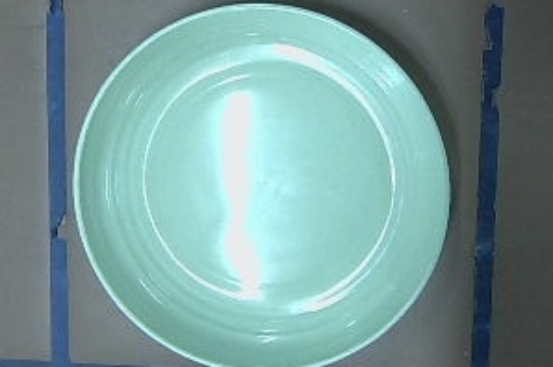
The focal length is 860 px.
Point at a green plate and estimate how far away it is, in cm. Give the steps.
Position in the image: (258, 188)
Edges: (73, 189), (450, 189)
Size in pixels = 450 − 73 = 377 px
Physical size ≈ 20.9 cm
Distance = focal length × physical size / size in pixels = 860 × 20.9 / 377 = 47.7 cm
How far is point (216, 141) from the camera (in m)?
0.484
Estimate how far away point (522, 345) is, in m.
0.492
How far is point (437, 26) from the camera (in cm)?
47.2
